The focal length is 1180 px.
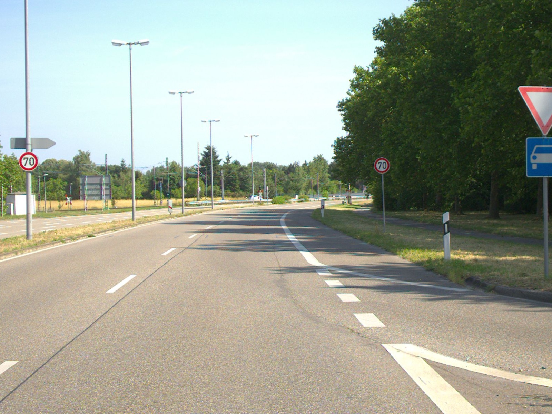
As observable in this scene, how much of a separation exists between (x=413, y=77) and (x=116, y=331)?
44504 millimetres

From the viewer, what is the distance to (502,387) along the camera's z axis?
9381 millimetres

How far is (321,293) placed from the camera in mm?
18188

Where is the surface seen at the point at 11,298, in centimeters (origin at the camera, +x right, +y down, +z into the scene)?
(-390, 135, 1738)

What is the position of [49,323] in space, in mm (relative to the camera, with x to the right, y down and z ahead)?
(-2709, 1376, 14094)

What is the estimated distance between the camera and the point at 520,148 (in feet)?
185

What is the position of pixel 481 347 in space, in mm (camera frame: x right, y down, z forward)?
(2050, 1388, 11806)

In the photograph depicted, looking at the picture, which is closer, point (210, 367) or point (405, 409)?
point (405, 409)

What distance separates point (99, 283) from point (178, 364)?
10.0m

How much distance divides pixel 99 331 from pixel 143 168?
54.1 metres

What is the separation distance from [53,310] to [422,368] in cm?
674

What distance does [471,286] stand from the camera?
1923 cm

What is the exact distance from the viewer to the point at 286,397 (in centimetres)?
899

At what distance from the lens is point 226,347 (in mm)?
11830

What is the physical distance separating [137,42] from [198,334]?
55831 mm

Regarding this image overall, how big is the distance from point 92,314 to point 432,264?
1120cm

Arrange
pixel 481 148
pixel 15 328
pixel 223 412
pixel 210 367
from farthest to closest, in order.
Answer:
pixel 481 148, pixel 15 328, pixel 210 367, pixel 223 412

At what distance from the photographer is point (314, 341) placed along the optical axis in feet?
40.4

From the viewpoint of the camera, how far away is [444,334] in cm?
1287

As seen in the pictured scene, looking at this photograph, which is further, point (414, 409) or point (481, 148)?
point (481, 148)

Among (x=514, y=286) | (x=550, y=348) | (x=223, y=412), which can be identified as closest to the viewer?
(x=223, y=412)

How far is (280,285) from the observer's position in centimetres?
1985

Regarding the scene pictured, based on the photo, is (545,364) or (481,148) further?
(481,148)
